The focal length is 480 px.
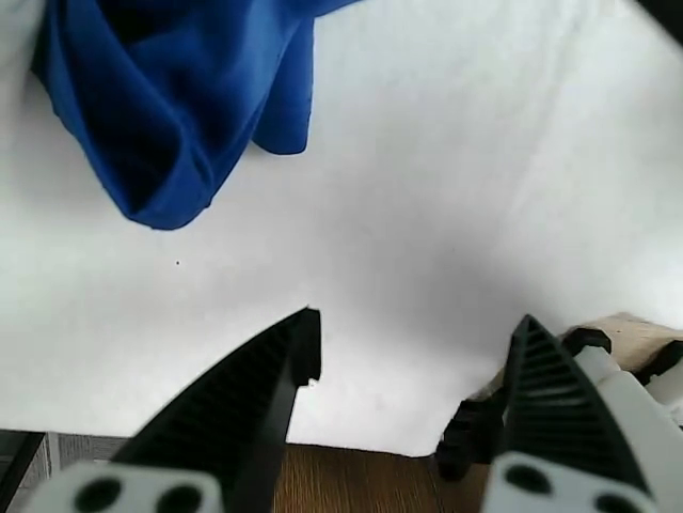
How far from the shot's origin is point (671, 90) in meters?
0.167

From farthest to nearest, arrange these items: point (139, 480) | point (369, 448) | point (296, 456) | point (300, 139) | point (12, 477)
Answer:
1. point (12, 477)
2. point (296, 456)
3. point (369, 448)
4. point (300, 139)
5. point (139, 480)

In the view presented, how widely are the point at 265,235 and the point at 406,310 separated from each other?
0.220 ft

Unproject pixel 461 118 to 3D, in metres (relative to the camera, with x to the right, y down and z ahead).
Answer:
(0.040, -0.046, 0.163)

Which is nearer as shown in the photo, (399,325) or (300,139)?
(300,139)

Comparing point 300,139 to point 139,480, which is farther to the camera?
point 300,139

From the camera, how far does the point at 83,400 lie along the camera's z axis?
0.201 meters

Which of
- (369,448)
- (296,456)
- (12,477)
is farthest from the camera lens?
(12,477)

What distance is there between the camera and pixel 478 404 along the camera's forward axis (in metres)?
0.233

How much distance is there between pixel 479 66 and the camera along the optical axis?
15.5 cm

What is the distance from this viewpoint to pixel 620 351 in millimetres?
233

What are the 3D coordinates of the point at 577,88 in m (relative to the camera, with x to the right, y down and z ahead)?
(0.079, -0.056, 0.163)

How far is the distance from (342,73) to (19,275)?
132 millimetres

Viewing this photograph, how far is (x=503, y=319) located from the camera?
0.684 ft

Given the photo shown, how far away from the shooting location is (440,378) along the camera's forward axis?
0.221 metres

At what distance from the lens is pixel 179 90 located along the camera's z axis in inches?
3.87

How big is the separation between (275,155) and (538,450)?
0.118 m

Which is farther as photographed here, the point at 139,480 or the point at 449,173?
the point at 449,173

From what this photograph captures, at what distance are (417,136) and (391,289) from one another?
6.2 cm

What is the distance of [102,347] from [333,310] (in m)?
0.092

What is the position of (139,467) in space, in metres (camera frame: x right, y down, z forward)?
(-0.033, 0.035, 0.079)

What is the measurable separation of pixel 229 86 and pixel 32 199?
10.0 cm

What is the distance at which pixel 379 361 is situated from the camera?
21.2 cm
